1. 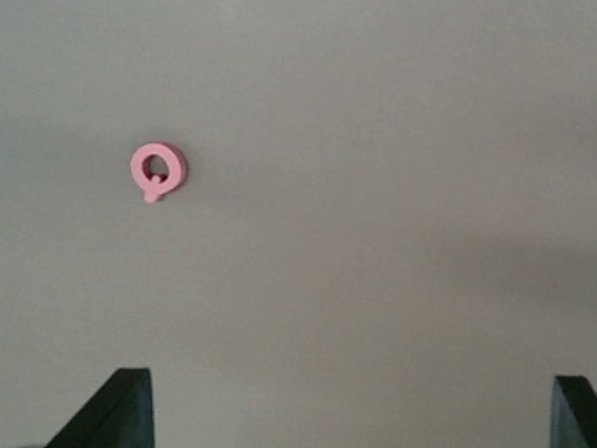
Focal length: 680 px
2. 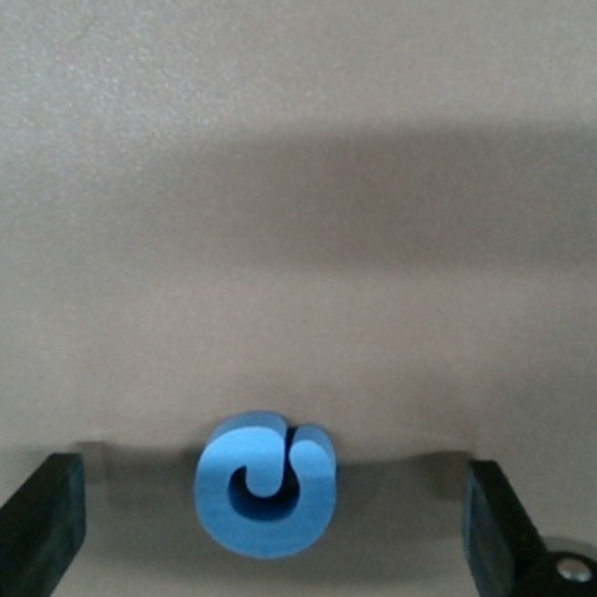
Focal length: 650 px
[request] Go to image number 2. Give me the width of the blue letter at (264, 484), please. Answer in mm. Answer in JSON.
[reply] {"result_mm": 31}
